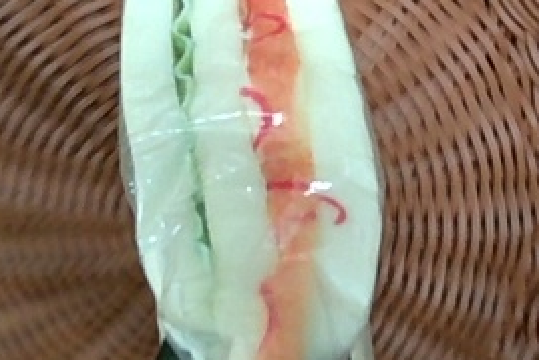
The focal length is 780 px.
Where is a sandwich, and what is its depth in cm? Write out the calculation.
Position in the image: (250, 218)
Opposite edges: (139, 255), (380, 228)
Size in the image = √((380 − 139)² + (255 − 228)²) = 243 px
Real size ≈ 4.5 cm
Distance from the camera = focal length × real size / size in the image = 780 × 4.5 / 243 = 14.4 cm
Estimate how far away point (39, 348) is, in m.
0.264
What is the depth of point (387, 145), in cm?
25.3
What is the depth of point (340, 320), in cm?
13.7
